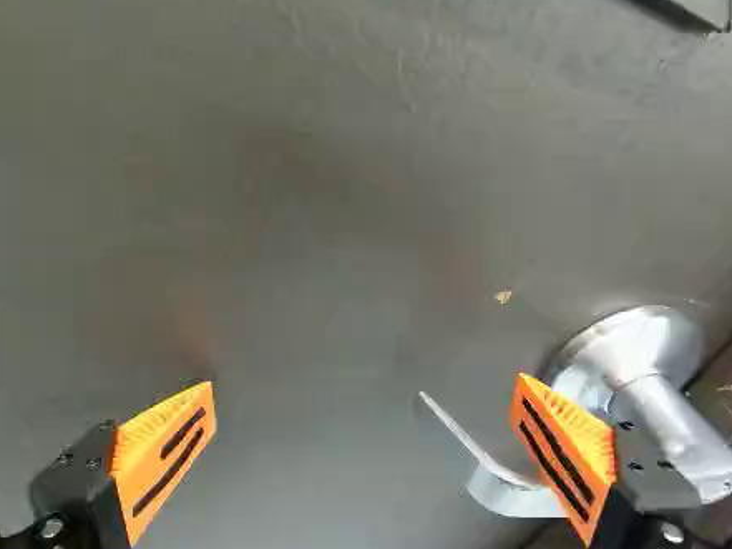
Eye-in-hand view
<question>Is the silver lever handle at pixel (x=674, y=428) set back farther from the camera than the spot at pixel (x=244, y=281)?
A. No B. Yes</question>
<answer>B.</answer>
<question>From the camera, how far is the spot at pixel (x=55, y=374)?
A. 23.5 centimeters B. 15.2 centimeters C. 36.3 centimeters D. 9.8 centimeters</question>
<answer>B.</answer>
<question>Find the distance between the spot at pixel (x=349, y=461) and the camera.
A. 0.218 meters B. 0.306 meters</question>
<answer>A.</answer>
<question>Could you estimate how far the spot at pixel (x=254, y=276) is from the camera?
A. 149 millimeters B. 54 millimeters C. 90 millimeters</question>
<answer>A.</answer>
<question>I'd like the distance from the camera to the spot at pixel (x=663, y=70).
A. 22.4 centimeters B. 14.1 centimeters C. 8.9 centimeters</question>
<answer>B.</answer>
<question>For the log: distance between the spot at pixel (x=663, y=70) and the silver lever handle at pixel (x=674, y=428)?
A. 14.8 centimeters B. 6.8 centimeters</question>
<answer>A.</answer>
